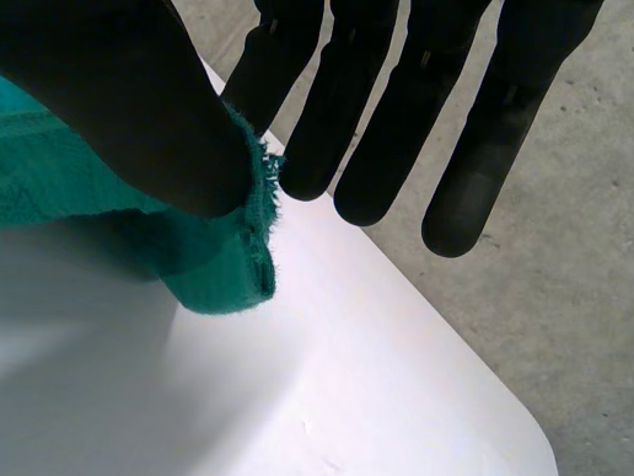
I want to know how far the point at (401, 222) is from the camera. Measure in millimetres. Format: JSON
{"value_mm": 620}

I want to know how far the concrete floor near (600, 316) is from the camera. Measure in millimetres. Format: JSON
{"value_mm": 565}

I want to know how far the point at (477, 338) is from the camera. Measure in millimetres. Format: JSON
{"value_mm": 617}

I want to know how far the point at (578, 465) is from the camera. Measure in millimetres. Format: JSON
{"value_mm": 604}

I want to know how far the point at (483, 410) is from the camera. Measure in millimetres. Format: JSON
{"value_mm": 507}

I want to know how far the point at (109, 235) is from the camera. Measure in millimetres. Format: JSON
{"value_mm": 272}

